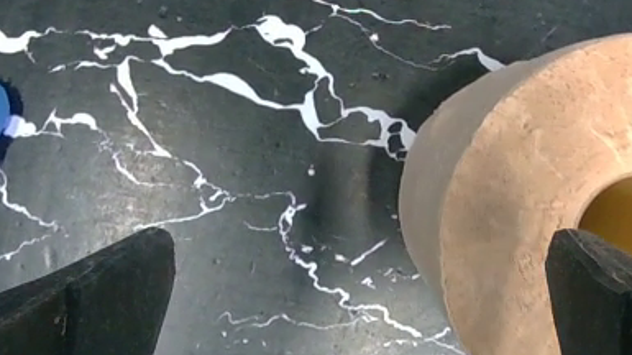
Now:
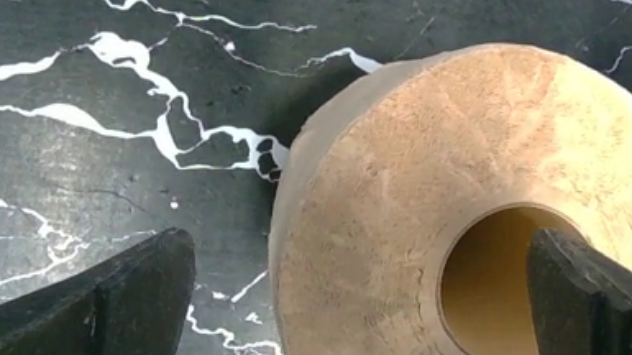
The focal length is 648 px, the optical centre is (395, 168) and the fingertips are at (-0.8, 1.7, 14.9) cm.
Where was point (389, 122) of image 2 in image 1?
[546, 89]
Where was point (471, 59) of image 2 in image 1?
[618, 44]
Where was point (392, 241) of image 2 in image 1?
[538, 190]
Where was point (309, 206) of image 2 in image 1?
[474, 152]
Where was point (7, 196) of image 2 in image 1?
[172, 148]
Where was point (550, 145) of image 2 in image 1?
out of view
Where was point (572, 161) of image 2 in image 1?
out of view
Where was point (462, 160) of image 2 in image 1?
[603, 128]
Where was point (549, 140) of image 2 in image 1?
out of view
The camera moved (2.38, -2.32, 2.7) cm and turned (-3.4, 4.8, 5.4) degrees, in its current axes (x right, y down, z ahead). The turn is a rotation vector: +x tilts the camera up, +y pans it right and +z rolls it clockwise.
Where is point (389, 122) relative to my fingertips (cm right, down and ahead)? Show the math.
In image 1: (546, 89)
Lens distortion: small
Corrected for the turn = (546, 89) rotated by (3.4, -4.8, -5.4) degrees = (481, 40)
Disparity in x = 481 - 389 = 92 px
Pixels from centre = 481 - 395 = 86 px
Depth = (focal length * move right - pixels from centre * move ahead) / disparity = (648 * 2.38 - 86 * 2.7) / 92 = (1542.24 - 232.2) / 92 = 1310.04 / 92 = 14.2 cm
Right of the camera = (x - centre x) * depth / focal length = (389 - 395) * 14.2 / 648 = -0.1 cm
Down from the camera = (y - centre y) * depth / focal length = (122 - 168) * 14.2 / 648 = -1.0 cm
From the fingertips = (right, down, depth) - fingertips = (-0.1, -1.0, 14.2) - (-0.8, 1.7, 14.9) = (0.7, -2.7, -0.7) cm
Would the fingertips close on that exact spot? no
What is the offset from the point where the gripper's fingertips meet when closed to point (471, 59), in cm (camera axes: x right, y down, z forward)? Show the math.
In image 1: (618, 44)
Lens distortion: small
Corrected for the turn = (618, 44) rotated by (3.4, -4.8, -5.4) degrees = (547, -11)
Disparity in x = 547 - 471 = 76 px
Pixels from centre = 547 - 395 = 152 px
Depth = (focal length * move right - pixels from centre * move ahead) / disparity = (648 * 2.38 - 152 * 2.7) / 76 = (1542.24 - 410.4) / 76 = 1131.84 / 76 = 14.9 cm
Right of the camera = (x - centre x) * depth / focal length = (471 - 395) * 14.9 / 648 = 1.7 cm
Down from the camera = (y - centre y) * depth / focal length = (59 - 168) * 14.9 / 648 = -2.5 cm
From the fingertips = (right, down, depth) - fingertips = (1.7, -2.5, 14.9) - (-0.8, 1.7, 14.9) = (2.5, -4.2, 0.0) cm
Would the fingertips close on that exact spot? no
